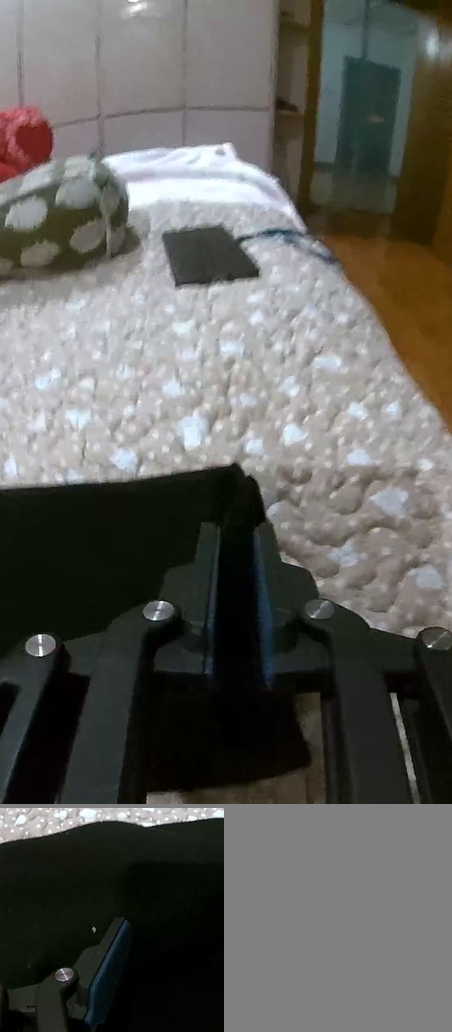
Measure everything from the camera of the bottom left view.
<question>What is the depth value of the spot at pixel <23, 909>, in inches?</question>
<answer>About 5.9 in.</answer>
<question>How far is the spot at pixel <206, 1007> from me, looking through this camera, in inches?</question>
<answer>About 4.5 in.</answer>
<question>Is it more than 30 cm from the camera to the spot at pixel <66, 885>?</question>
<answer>No.</answer>
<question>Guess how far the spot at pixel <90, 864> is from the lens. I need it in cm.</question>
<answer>About 14.8 cm.</answer>
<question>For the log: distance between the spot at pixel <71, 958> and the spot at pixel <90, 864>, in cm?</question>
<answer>About 5.2 cm.</answer>
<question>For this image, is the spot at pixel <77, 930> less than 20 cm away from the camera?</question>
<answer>Yes.</answer>
